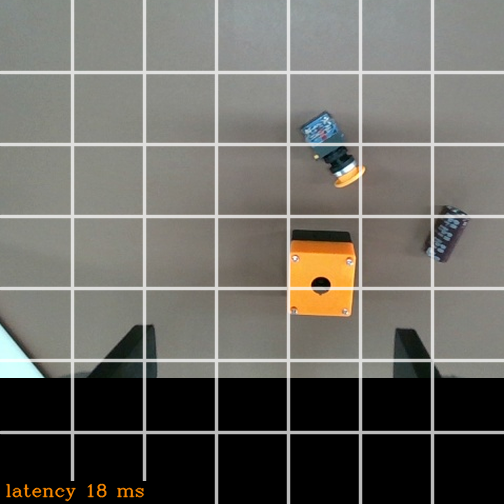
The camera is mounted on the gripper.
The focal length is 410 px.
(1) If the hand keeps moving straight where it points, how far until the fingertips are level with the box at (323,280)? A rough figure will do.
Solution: 30 cm more.
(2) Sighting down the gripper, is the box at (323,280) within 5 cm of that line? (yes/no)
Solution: no
